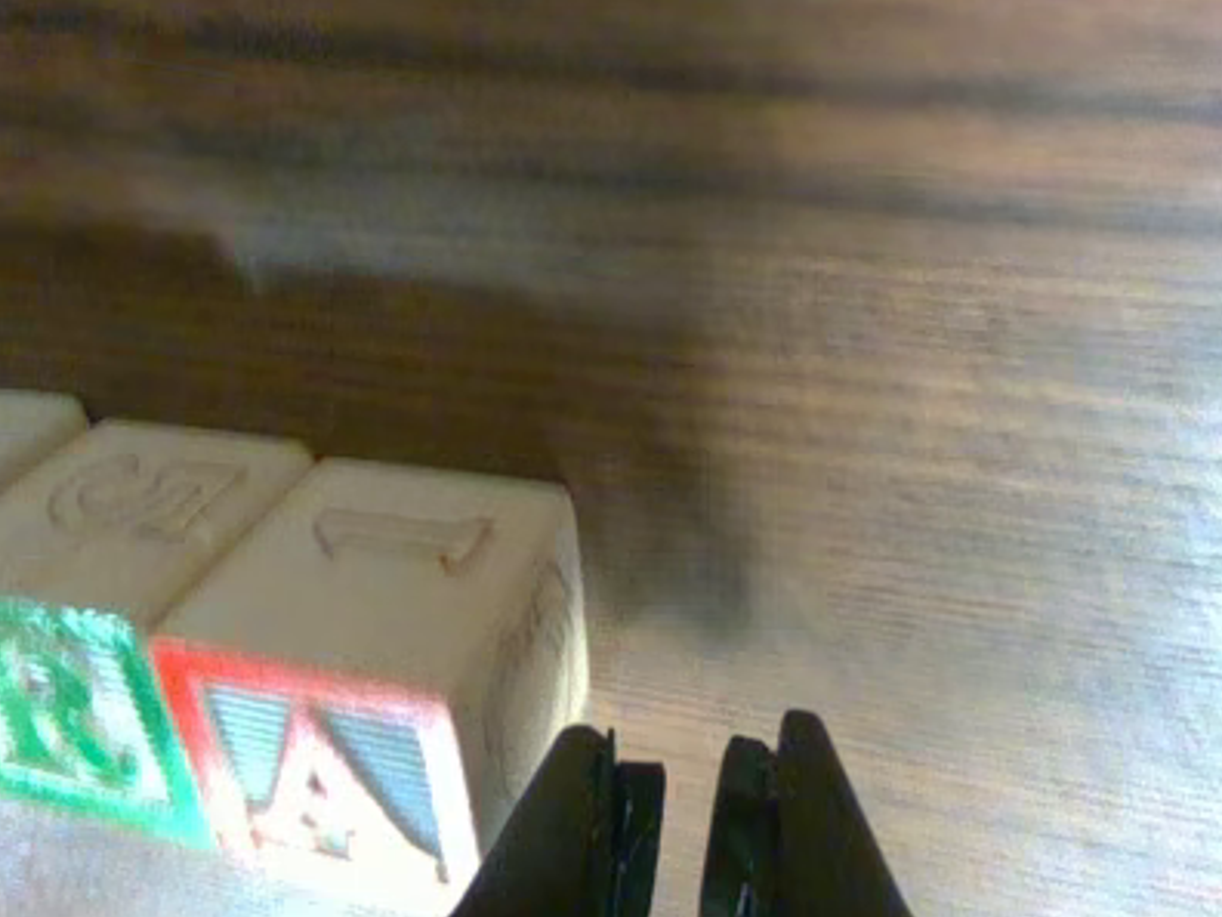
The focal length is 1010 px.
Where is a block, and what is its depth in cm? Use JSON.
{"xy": [371, 649], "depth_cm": 8.6}
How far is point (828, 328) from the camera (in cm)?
8.8
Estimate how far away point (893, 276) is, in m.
0.08
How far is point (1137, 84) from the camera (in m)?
0.07
